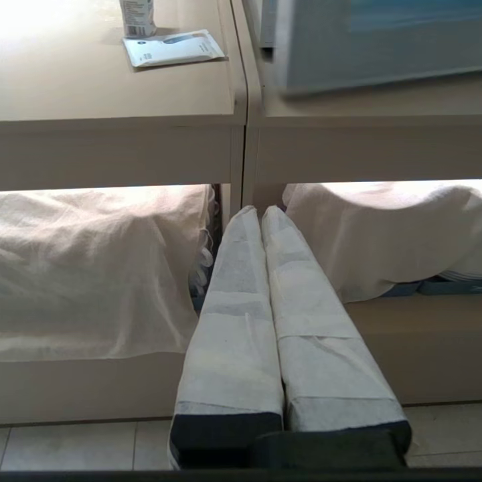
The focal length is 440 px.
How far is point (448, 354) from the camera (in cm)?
94.2
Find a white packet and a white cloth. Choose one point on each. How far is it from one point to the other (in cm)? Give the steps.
White packet: at (187, 47), depth ~ 58.1 cm
White cloth: at (36, 275), depth ~ 79.5 cm
Gap across the image ~ 43.5 cm
Depth gap = 79.5 - 58.1 = 21.4 cm
Total distance = sqrt(gap across the image**2 + depth gap**2) = sqrt(43.5**2 + 21.4**2) = 48.5 cm
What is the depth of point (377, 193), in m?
0.776
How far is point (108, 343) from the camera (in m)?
0.833
